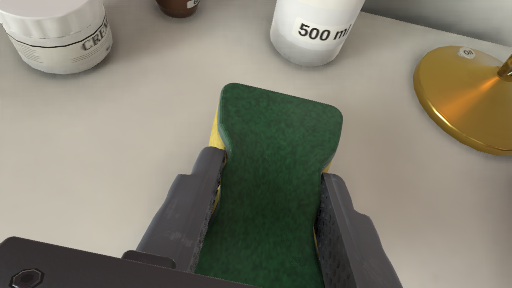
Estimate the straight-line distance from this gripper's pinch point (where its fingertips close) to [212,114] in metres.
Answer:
0.088

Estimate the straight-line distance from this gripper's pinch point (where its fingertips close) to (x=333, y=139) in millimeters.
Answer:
36

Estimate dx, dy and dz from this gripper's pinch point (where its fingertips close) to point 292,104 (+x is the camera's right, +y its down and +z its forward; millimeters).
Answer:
(12, -36, 13)

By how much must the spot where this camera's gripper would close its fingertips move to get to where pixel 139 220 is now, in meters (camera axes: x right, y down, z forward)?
(-0.070, 0.026, 0.028)

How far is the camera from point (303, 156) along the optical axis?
149 millimetres

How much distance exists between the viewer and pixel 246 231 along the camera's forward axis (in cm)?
12.9

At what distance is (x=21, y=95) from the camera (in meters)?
0.208

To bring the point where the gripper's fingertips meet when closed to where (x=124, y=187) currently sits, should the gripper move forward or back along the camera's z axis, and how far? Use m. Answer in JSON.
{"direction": "forward", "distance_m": 0.036}

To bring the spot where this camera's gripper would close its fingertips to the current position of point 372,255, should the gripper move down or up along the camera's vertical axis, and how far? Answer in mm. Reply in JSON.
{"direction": "down", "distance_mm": 18}

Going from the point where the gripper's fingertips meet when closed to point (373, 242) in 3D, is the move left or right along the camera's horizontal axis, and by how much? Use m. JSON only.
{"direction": "right", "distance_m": 0.032}

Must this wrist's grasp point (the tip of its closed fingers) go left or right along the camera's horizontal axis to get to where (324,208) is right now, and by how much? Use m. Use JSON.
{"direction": "right", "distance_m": 0.021}

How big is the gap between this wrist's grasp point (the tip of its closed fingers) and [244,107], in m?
0.036

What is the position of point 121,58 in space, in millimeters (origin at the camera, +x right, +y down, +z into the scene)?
(-97, -62, 236)

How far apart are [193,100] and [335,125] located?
0.356 feet

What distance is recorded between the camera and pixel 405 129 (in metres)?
0.244

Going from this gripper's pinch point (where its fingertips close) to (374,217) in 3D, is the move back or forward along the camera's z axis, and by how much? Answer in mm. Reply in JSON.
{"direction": "forward", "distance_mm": 52}

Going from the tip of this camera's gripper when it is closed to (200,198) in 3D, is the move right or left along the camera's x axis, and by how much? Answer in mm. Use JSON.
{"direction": "left", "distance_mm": 24}

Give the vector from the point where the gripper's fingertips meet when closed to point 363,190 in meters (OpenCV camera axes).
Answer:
(0.064, 0.014, 0.060)

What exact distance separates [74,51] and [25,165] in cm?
7.5

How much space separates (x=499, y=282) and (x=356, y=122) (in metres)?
0.130
